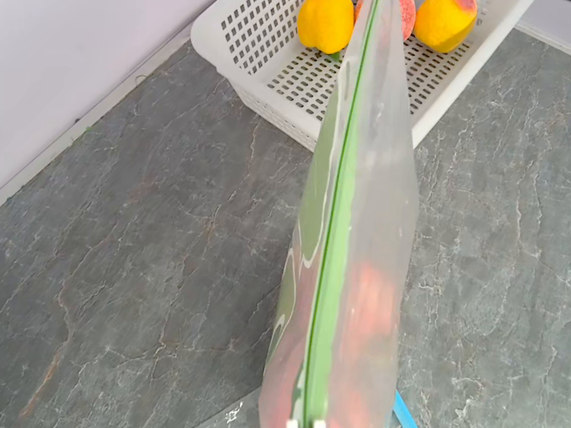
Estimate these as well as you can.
<question>Tell me the distance from the camera to the spot at pixel (3, 390). (Unit: metres) No need to be exact. Leave out the unit.</question>
<answer>0.41</answer>
<question>Tell me the distance from the camera to the spot at pixel (62, 215). (Unit: metres) No need to be exact. Leave out the unit.</question>
<answer>0.48</answer>
<question>Tell me the distance from the camera to the spot at pixel (9, 93). (Unit: metres) No need to be exact. Leave out the unit.</question>
<answer>0.49</answer>
<question>Tell me the distance from the camera to the spot at pixel (290, 33). (Unit: metres) No need to be exact. Leave out the unit.</question>
<answer>0.56</answer>
<question>Tell me the distance from the camera to the spot at pixel (194, 283). (Unit: metres) No need to be exact. Leave out the unit.</question>
<answer>0.44</answer>
<question>Tell me the distance from the camera to the spot at pixel (28, 225). (Unit: metres) No need to be exact. Leave out the unit.</question>
<answer>0.48</answer>
